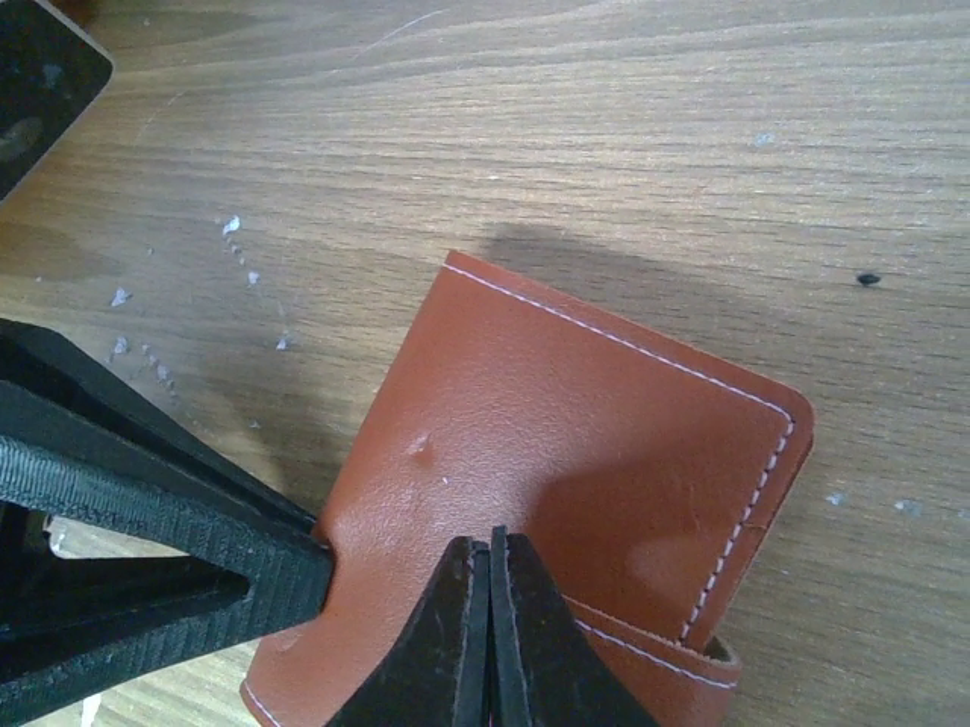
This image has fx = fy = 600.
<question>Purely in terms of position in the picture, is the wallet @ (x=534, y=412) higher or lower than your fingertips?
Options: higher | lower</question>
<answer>higher</answer>
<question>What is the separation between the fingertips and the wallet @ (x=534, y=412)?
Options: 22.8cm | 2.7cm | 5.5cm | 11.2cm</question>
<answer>2.7cm</answer>
